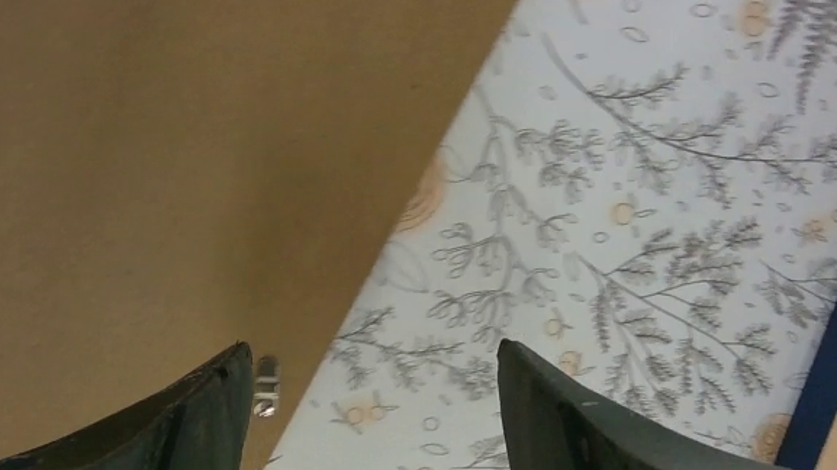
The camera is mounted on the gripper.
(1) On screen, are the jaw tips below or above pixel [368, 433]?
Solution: above
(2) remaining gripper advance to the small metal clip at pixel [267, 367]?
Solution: 3.2 cm
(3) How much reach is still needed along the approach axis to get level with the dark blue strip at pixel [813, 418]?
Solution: 4.2 cm
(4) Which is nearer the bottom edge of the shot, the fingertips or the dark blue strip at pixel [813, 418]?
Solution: the dark blue strip at pixel [813, 418]
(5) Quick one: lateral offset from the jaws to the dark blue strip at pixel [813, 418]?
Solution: right 20.7 cm
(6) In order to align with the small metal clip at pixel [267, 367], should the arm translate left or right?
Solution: left
